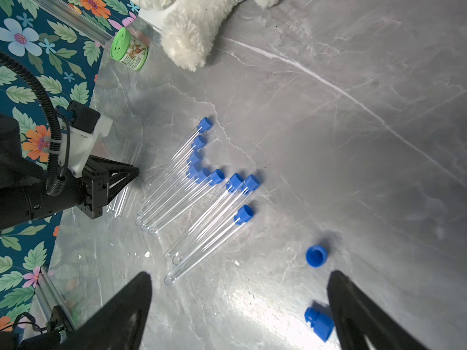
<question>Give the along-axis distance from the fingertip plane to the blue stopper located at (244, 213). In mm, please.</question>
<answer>104 mm.</answer>
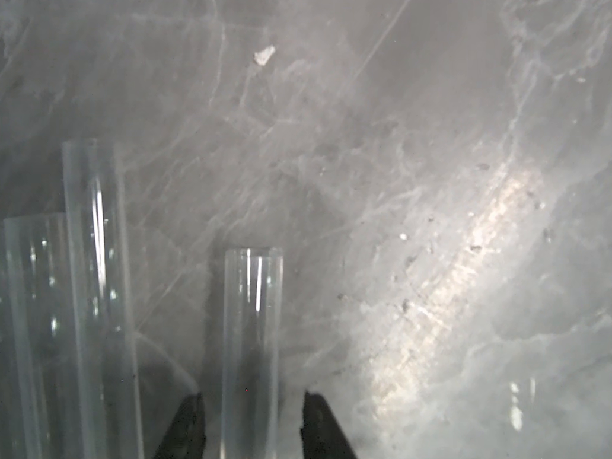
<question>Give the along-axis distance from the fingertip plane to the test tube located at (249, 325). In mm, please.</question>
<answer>21 mm.</answer>
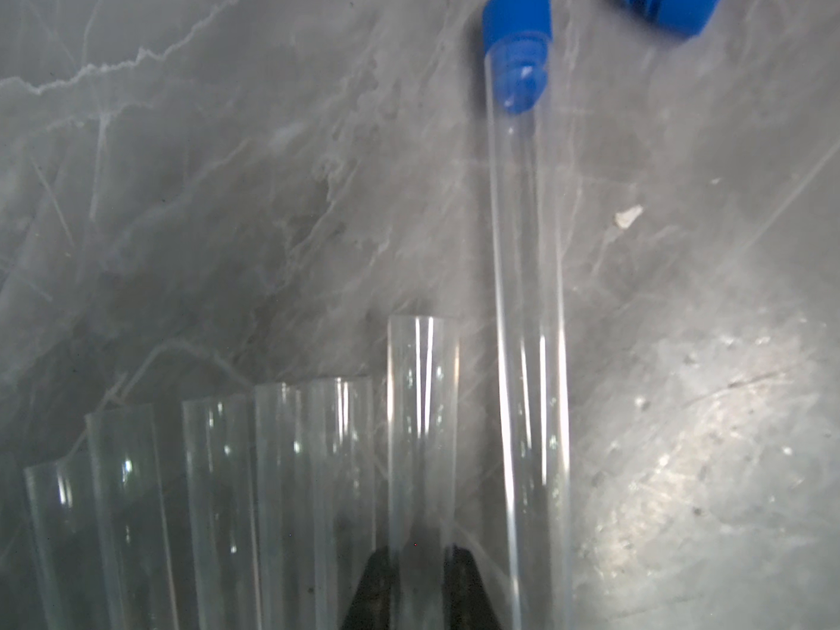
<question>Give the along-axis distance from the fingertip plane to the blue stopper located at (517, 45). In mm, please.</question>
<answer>50 mm.</answer>
